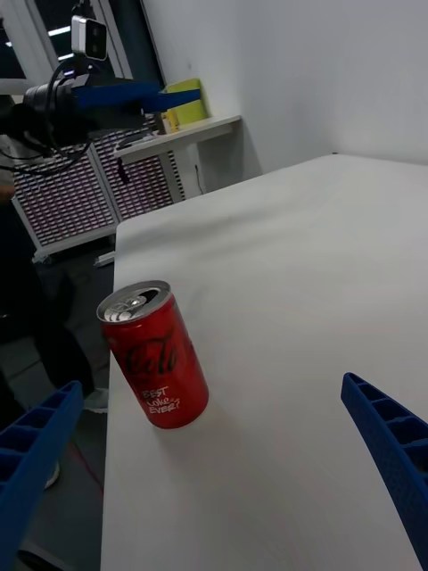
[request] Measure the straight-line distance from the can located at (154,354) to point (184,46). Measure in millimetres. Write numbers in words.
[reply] two thousand four hundred fifty-four millimetres
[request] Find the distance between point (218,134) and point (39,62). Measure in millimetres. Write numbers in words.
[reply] two thousand two hundred sixty-four millimetres
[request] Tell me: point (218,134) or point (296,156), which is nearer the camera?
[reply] point (296,156)
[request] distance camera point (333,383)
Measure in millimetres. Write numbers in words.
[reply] two hundred sixty-one millimetres
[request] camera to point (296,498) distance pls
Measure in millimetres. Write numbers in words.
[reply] one hundred ninety-six millimetres
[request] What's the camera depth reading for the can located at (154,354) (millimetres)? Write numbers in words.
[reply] two hundred twenty-six millimetres
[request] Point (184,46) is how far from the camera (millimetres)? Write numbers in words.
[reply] two thousand one hundred thirty-nine millimetres
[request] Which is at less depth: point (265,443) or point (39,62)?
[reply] point (265,443)
